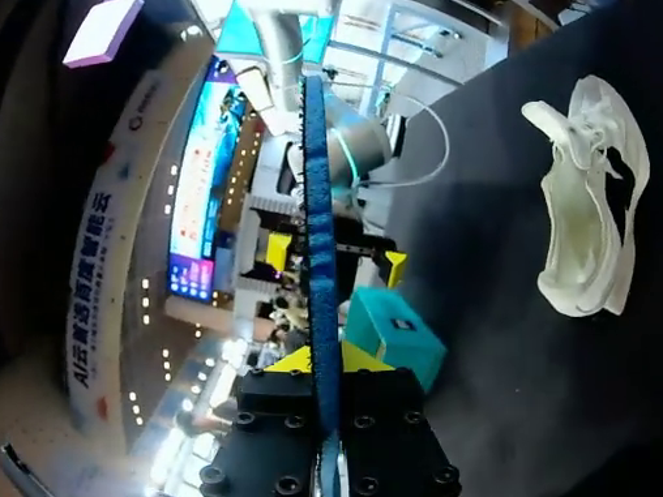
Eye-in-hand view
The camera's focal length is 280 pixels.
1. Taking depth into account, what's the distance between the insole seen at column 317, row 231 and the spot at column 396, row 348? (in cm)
48.2cm
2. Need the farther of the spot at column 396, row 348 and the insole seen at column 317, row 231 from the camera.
The spot at column 396, row 348
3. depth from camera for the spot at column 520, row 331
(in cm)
32.8cm
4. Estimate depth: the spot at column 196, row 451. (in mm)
4411mm
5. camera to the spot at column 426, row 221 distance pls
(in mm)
747mm
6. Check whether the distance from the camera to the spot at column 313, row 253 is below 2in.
No
